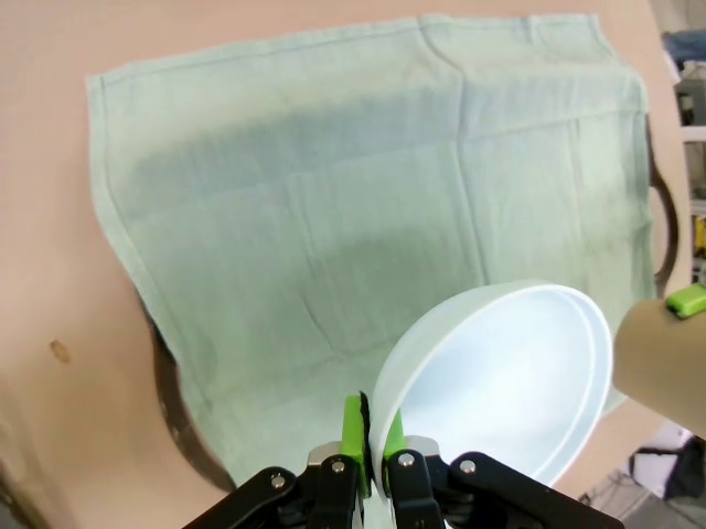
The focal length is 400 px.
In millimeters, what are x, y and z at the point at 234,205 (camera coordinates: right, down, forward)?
(-57, -34, 196)

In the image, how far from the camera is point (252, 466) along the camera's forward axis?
0.23 metres

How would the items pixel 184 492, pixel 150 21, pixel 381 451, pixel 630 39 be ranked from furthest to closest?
pixel 630 39 → pixel 184 492 → pixel 150 21 → pixel 381 451

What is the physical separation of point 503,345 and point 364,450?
0.08 meters

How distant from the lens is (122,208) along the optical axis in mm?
181

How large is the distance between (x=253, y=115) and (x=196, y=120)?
29 mm

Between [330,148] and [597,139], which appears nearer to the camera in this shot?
[330,148]

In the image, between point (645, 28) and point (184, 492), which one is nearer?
point (184, 492)

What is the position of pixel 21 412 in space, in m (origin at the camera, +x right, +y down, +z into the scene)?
(-0.197, 0.085, 0.175)

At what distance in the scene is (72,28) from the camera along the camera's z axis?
15.0 cm

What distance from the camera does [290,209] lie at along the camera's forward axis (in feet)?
0.68

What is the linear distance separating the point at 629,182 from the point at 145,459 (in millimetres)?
463

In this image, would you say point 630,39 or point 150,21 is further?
point 630,39

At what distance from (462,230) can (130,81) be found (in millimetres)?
221

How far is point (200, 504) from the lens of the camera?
23.2 cm

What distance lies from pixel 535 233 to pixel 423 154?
0.12m

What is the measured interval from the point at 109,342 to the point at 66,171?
0.10 meters

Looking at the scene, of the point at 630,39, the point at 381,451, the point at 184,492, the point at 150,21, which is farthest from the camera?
the point at 630,39

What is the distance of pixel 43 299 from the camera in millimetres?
174

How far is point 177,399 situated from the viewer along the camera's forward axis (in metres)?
0.21

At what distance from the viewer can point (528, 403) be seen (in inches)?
6.52

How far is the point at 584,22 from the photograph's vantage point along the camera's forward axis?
28.8cm

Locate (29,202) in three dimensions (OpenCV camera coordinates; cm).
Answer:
(-16.7, -3.7, 16.2)
